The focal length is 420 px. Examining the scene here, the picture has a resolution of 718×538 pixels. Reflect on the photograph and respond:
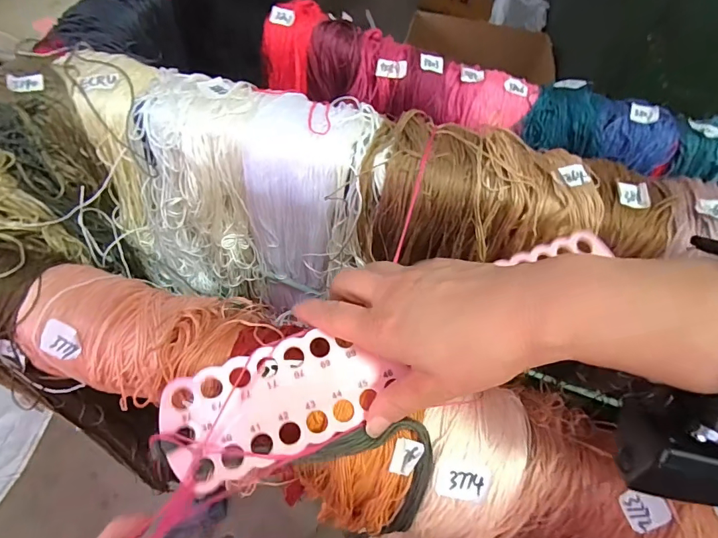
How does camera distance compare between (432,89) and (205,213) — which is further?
(432,89)

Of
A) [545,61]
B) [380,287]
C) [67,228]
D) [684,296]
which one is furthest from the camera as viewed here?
[545,61]

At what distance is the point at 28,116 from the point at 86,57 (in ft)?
0.24

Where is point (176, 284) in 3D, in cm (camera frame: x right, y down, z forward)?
(-18.6, 1.6, 40.5)

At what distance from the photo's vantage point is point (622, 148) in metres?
0.45

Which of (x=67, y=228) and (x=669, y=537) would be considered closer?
(x=669, y=537)

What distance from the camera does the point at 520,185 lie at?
0.30 meters

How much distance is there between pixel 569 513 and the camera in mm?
249

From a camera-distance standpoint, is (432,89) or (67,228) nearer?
(67,228)

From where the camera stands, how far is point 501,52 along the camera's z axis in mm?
1325

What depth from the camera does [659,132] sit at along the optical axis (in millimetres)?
443

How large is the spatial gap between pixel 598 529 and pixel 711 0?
2.769 feet

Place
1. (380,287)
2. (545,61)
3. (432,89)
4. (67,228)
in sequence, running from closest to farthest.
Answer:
(380,287), (67,228), (432,89), (545,61)

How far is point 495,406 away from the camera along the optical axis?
255 mm

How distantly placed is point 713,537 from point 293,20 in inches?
20.07

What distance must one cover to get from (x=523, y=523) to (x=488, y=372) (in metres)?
0.12

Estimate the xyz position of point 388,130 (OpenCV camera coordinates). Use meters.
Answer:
(0.020, -0.101, 0.309)

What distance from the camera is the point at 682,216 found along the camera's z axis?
295 millimetres

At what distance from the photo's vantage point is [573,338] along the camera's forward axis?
0.17 meters

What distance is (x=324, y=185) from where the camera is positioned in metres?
0.31

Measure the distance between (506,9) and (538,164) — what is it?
1357 mm

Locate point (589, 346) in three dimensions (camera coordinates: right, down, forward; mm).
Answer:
(88, 30, 171)

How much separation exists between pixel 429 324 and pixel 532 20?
1624 mm
